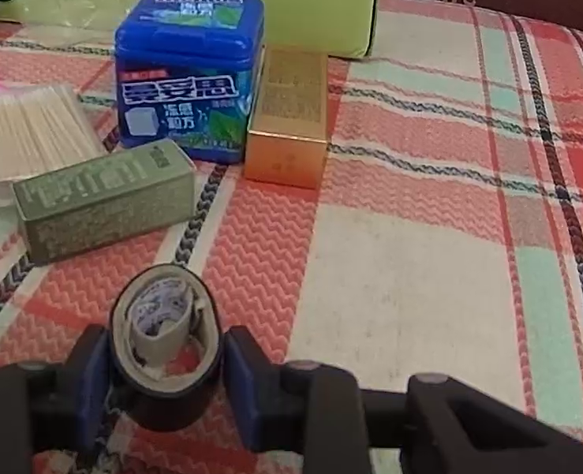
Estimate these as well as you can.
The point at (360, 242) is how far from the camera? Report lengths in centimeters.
21.4 cm
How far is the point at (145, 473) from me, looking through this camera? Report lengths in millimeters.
137 mm
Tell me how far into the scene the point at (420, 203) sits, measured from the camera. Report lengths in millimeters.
234 mm
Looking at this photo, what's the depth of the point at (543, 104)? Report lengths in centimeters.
30.9 cm
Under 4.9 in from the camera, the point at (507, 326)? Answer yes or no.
no
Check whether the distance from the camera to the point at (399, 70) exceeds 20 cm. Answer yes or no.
yes
